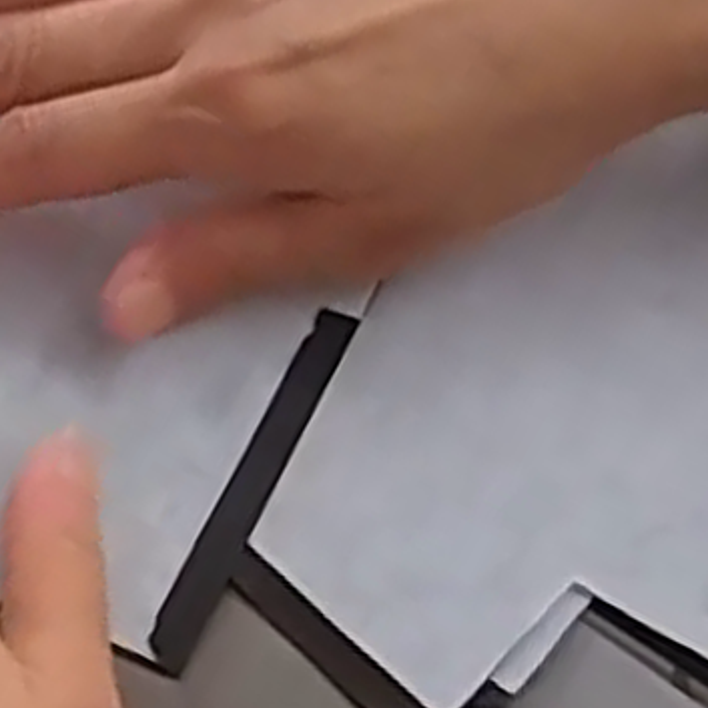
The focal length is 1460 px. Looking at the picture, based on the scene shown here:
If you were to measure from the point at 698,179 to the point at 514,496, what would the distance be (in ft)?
0.298

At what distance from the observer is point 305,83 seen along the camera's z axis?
27.8 centimetres

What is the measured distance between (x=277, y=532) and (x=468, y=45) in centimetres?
10.1

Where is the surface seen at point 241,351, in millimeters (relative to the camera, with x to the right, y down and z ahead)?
(-23, 0, 300)

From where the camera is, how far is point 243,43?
0.918 feet

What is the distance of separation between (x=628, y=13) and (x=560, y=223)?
0.178 ft

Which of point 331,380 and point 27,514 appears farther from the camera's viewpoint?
point 331,380

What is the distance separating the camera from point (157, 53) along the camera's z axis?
0.283 metres

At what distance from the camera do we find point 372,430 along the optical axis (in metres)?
0.294

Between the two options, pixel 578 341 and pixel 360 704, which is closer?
pixel 360 704

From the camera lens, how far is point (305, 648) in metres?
0.274

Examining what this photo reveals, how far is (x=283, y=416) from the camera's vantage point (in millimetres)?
294

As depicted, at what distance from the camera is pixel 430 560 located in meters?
0.283

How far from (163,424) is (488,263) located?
0.255 feet

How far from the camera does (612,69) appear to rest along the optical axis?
0.284m

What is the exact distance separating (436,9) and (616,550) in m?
0.110

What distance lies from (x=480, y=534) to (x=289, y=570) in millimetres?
38

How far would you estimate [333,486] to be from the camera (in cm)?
28.9

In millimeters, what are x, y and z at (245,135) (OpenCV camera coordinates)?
(-21, -42, 280)

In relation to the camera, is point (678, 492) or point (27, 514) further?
point (678, 492)

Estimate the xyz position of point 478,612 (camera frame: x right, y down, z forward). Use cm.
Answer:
(2.4, 4.9, 27.9)
